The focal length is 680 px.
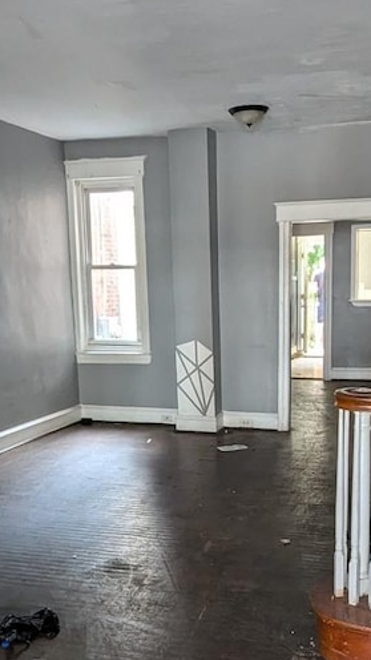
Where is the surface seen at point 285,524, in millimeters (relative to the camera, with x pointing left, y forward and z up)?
(-586, 3854, -1149)

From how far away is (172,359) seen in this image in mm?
6600

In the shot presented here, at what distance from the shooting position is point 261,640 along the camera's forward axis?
2.59 meters

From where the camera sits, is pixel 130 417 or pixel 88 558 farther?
pixel 130 417

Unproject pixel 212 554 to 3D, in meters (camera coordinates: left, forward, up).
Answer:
(-0.14, 3.49, -1.19)

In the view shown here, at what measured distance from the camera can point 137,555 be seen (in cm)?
353

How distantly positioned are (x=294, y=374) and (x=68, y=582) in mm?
6609

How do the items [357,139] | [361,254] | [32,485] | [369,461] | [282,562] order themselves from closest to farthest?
[369,461]
[282,562]
[32,485]
[357,139]
[361,254]

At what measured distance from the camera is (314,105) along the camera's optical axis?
536cm

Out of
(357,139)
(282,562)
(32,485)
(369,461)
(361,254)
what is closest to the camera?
(369,461)

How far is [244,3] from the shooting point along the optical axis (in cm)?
332

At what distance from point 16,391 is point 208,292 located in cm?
191

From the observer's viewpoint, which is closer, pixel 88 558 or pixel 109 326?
pixel 88 558

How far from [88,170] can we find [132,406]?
227cm

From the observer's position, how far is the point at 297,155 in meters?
6.10

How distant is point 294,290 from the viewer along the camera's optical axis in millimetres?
11038

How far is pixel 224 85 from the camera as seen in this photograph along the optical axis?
4.75 meters

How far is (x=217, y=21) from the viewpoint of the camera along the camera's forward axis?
3.55m

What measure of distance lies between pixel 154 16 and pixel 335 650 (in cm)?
297

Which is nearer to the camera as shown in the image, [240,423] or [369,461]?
[369,461]

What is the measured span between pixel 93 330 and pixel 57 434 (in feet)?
3.62

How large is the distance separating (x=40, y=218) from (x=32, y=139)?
2.21 feet

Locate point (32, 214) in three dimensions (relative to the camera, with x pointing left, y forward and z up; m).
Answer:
(1.34, 6.31, 0.98)
